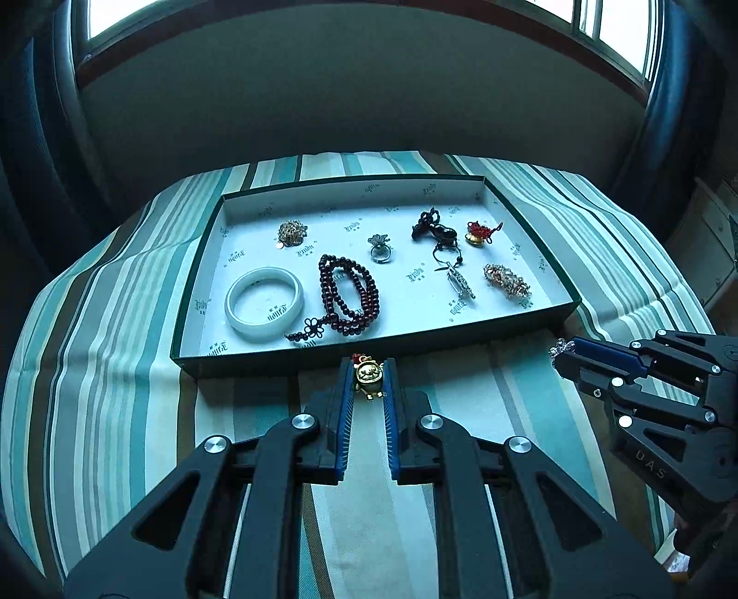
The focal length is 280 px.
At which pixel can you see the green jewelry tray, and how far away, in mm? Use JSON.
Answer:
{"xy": [415, 303], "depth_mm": 237}

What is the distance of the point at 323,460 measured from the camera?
0.065 metres

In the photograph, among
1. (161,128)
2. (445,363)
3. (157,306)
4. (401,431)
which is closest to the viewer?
(401,431)

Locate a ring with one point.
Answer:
[381,249]

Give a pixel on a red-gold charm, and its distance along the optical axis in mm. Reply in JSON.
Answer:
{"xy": [480, 233], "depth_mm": 281}

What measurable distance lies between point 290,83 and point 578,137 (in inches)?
38.40

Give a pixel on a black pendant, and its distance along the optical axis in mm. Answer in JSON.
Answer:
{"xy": [434, 231], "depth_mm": 284}

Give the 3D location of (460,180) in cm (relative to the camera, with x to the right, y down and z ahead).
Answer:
(11.9, -15.1, 32.8)

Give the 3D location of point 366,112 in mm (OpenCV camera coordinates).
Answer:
(-4, -470, 605)

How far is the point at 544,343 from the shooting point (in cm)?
21.3

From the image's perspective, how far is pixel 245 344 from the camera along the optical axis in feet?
0.672

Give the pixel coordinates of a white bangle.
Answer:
(264, 303)

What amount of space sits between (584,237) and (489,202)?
0.167 m

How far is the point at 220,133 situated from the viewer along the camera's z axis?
1.831 feet

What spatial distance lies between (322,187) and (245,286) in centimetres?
14.7

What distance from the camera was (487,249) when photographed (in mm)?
285

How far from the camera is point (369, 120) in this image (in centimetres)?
62.6

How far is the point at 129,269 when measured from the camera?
10.07 inches

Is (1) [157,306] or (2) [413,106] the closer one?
(1) [157,306]

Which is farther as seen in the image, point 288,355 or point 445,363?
point 445,363

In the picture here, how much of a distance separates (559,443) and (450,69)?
0.794 meters

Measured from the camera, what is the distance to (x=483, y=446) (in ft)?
0.225

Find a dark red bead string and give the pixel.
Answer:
(351,295)
